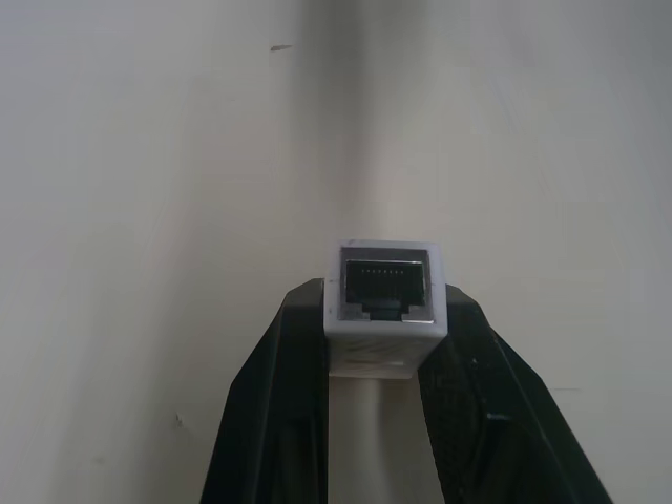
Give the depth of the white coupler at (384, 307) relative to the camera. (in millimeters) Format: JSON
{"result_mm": 71}
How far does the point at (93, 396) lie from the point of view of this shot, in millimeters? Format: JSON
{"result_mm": 93}
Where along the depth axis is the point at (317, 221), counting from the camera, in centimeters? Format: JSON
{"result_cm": 11.2}
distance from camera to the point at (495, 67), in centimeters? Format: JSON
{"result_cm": 13.5}
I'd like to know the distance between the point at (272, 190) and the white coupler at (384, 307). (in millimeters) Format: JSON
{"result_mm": 58}
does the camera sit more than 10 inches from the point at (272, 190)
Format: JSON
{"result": false}
